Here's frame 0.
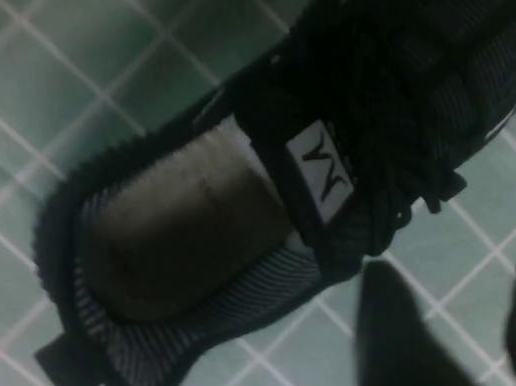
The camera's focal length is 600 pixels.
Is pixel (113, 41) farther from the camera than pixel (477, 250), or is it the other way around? pixel (477, 250)
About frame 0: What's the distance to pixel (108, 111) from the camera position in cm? 25.5 centimeters
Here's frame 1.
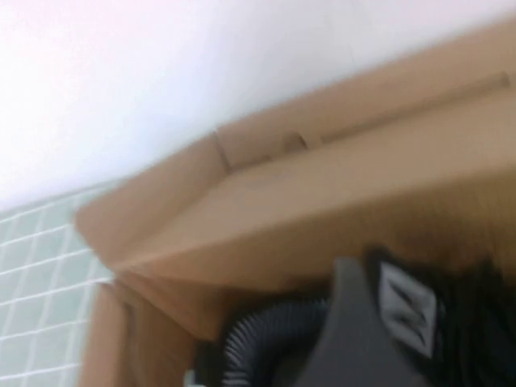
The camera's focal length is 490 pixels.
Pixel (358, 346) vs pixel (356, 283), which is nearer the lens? pixel (358, 346)
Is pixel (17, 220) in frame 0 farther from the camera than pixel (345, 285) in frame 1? yep
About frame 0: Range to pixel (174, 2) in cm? 25.5 centimeters
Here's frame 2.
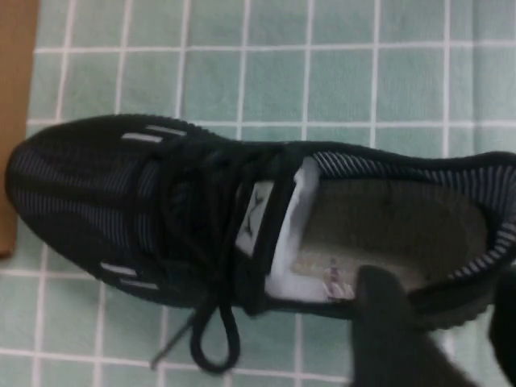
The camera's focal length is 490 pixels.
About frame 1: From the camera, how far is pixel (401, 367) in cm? 7.1 centimeters
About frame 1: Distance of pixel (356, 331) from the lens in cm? 8.4 centimeters
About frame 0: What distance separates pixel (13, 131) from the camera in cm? 24.7 centimeters
